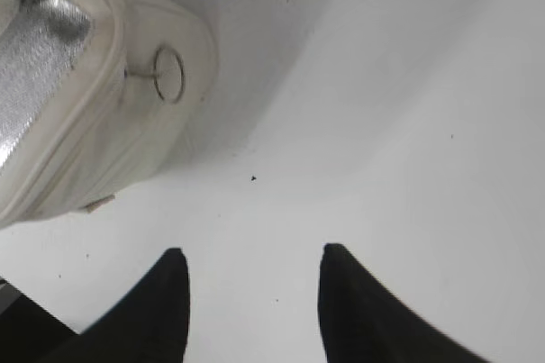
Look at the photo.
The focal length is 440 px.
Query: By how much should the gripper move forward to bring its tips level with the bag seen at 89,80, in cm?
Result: 9
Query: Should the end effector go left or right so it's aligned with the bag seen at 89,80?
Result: left
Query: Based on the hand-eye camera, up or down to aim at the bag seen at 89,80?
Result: up
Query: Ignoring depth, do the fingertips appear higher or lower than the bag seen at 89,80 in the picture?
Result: lower
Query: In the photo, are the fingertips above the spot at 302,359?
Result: yes
